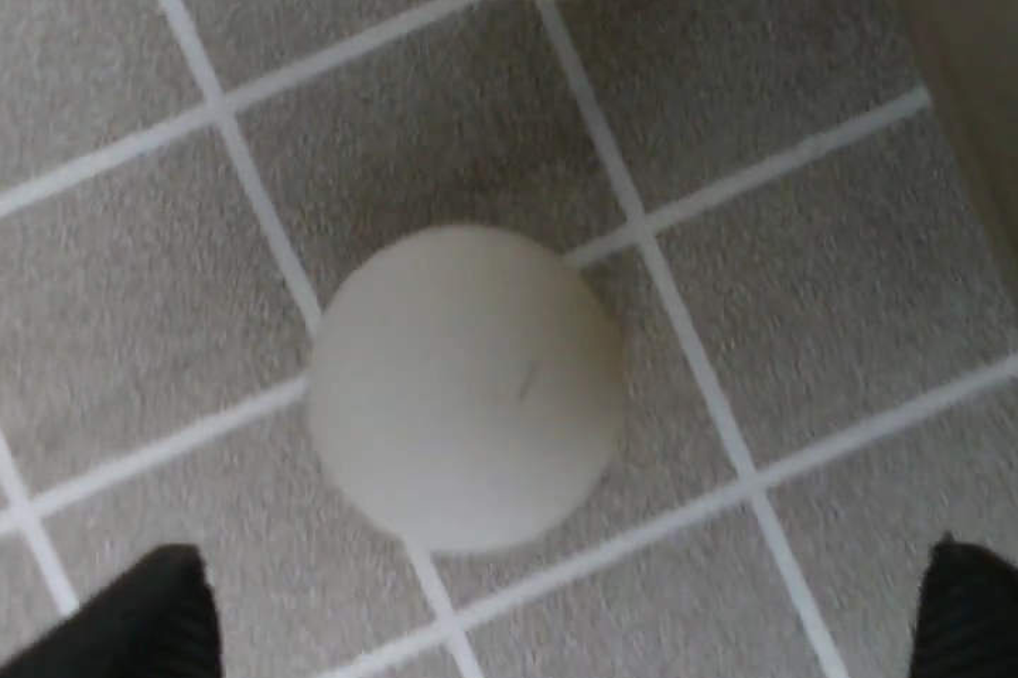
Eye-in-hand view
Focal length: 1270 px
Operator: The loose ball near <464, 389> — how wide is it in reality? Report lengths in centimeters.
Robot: 3.9 cm wide.
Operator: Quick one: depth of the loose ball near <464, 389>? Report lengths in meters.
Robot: Somewhere near 0.148 m.
